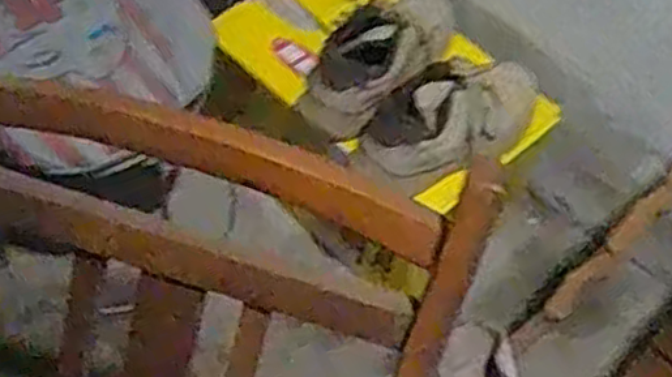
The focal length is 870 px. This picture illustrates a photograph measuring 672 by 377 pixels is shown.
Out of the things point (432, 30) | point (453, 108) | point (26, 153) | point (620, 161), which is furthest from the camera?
point (620, 161)

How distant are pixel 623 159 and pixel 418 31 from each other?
1.206 ft

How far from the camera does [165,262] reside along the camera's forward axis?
501 mm

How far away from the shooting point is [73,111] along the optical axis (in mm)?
475

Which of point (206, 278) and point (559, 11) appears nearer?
point (206, 278)

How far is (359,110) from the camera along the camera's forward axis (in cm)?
102.8

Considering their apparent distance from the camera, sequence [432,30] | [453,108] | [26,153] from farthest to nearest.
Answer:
[432,30] > [453,108] > [26,153]

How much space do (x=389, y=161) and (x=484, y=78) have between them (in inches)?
6.44

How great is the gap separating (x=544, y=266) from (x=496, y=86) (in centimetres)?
35.2

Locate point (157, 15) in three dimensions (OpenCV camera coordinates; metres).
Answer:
(-0.213, -0.207, 1.029)

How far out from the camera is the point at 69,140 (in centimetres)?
47.3

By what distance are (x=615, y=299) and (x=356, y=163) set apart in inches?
15.53

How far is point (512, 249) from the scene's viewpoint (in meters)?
1.27

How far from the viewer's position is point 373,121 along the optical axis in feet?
3.21

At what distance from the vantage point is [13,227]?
1.629 ft

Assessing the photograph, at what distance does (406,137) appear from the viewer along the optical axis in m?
0.98

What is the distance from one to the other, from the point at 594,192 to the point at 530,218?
95 mm

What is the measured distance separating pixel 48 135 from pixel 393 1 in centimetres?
69.4

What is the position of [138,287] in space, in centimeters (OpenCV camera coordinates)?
(-11.6, 5.9, 51.0)

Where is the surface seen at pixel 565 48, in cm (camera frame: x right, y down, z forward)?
(30.8, -18.8, 118.3)

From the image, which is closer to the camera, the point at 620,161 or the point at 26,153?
the point at 26,153

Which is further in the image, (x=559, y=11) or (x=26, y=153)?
(x=559, y=11)

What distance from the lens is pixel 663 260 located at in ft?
3.66
